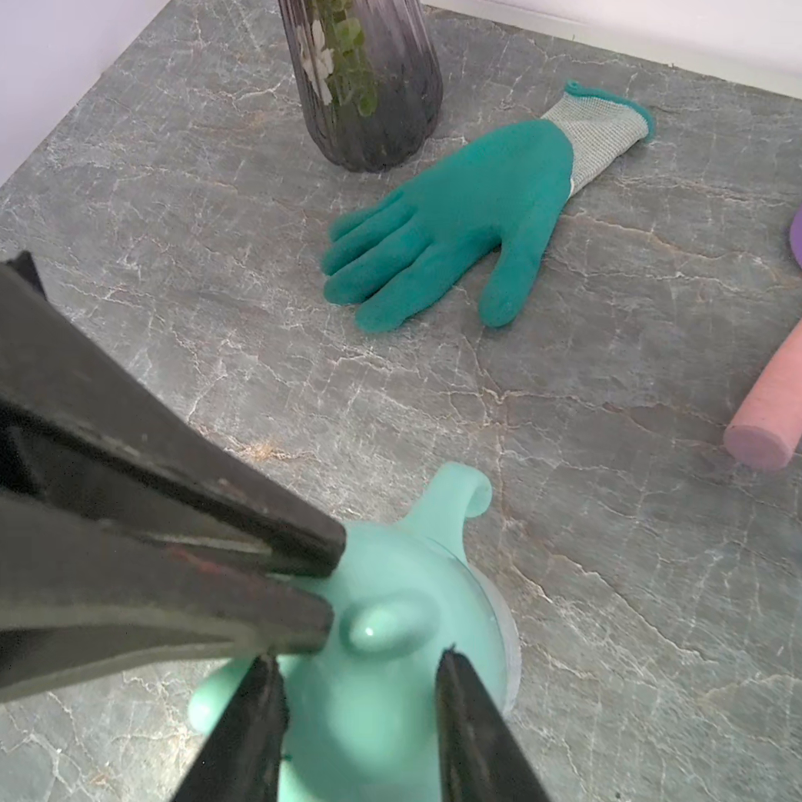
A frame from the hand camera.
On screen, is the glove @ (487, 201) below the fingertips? no
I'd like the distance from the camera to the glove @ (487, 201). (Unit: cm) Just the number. 33.3
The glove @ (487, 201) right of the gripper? yes
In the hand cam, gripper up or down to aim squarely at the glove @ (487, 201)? up
